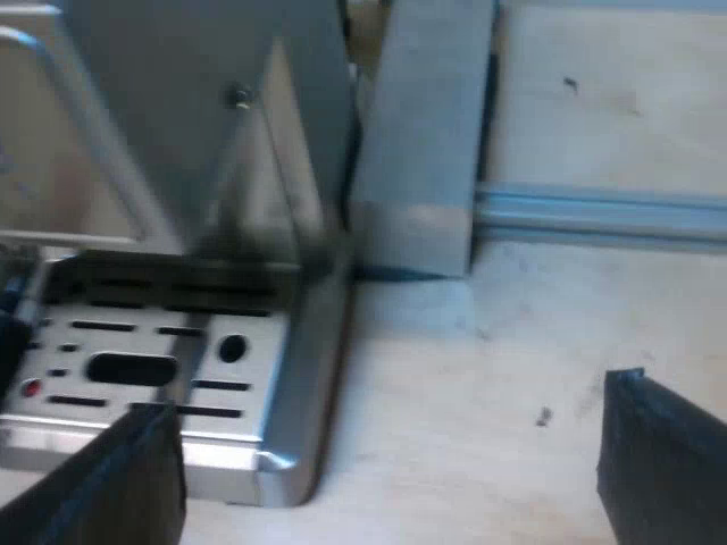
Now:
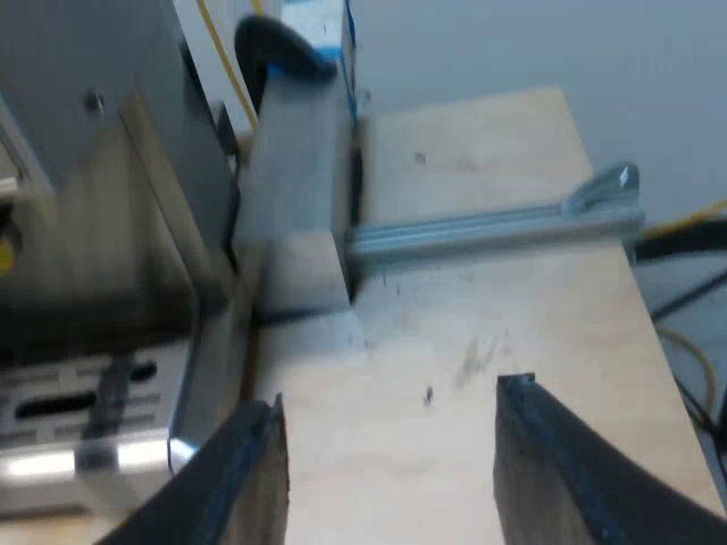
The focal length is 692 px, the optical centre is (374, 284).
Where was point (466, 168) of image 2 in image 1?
[625, 107]
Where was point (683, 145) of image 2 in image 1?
out of view
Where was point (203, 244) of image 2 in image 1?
[319, 209]
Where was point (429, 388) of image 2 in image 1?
[546, 409]
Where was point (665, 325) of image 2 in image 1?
out of view
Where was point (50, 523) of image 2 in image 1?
hidden
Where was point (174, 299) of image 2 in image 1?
[274, 254]
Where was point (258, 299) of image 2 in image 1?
[364, 254]
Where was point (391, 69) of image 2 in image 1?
out of view
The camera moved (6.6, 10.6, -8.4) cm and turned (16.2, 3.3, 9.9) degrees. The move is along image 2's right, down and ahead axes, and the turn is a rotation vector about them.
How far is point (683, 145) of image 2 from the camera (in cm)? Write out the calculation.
Match in image 1: out of view, so can't triangulate
Estimated depth ≈ 130.6 cm
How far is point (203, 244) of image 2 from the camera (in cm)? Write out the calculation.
Match in image 1: (319, 209)
Lens distortion: small
With the camera's turn undone = (319, 209) rotated by (-16.2, -3.3, -9.9) degrees = (283, 420)
Disparity in y = 420 − 244 = 176 px
Pixels from centre = 420 − 284 = 136 px
Depth = (focal length × move down − pixels from centre × move ahead) / disparity = (692 × 10.6 − 136 × (-8.4)) / 176 = (7335.2 − (-1142.4)) / 176 = 8477.6 / 176 = 48.2 cm
